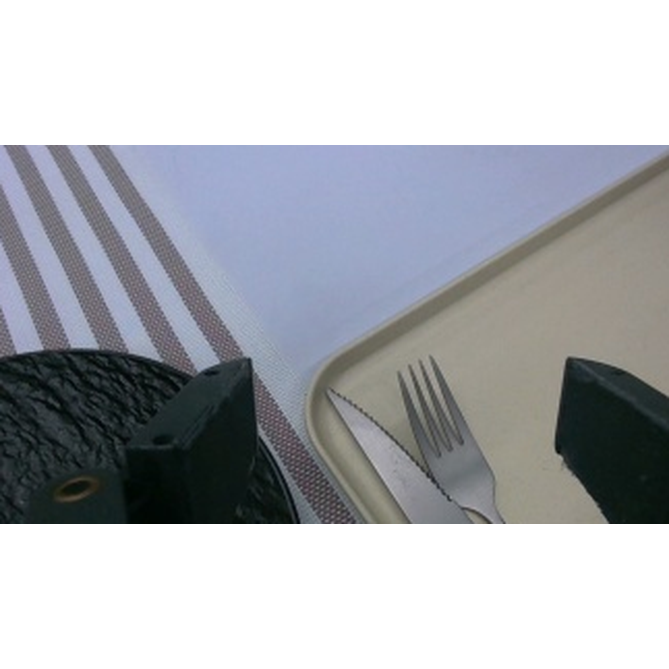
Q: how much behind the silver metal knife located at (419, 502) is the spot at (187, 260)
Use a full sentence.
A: Relative to the camera, the spot at (187, 260) is deeper than the silver metal knife located at (419, 502) by 3.3 inches.
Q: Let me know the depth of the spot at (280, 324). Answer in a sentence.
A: The camera's distance to the spot at (280, 324) comes out to 9.2 inches.
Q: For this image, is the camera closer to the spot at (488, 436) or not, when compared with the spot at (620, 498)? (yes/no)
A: no
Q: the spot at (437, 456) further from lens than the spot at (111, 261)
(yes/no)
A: no
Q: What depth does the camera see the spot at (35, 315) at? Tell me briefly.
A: The spot at (35, 315) sits 9.6 inches from the camera.
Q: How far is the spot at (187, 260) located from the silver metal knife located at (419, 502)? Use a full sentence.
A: The direct distance between the spot at (187, 260) and the silver metal knife located at (419, 502) works out to 7.1 inches.
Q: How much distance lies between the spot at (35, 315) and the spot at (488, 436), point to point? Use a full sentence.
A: From the spot at (35, 315) to the spot at (488, 436) it is 9.2 inches.
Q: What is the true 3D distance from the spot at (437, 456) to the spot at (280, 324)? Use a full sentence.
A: From the spot at (437, 456) to the spot at (280, 324) it is 4.0 inches.
